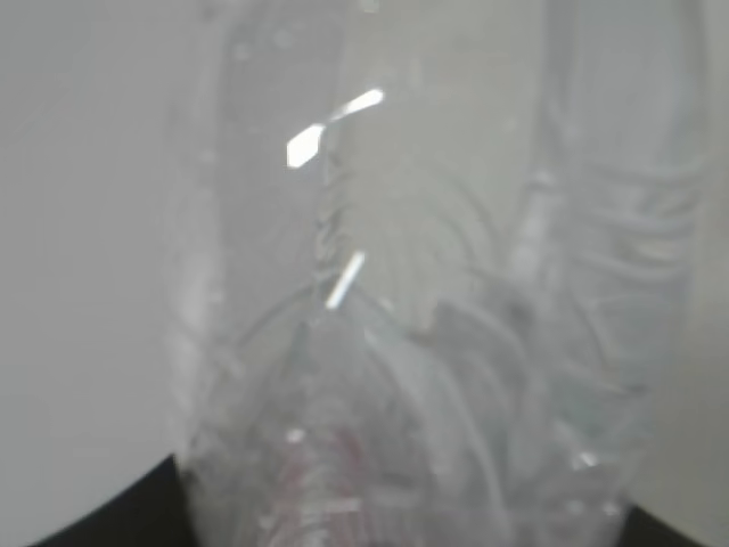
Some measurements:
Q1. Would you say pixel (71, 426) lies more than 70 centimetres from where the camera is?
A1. No.

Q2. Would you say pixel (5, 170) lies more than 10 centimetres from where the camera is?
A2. Yes.

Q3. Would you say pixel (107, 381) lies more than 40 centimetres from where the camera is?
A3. No.

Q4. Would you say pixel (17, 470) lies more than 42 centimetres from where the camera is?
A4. No.

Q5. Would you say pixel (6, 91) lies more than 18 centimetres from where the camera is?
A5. Yes.

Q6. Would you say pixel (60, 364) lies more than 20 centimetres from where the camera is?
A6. Yes.

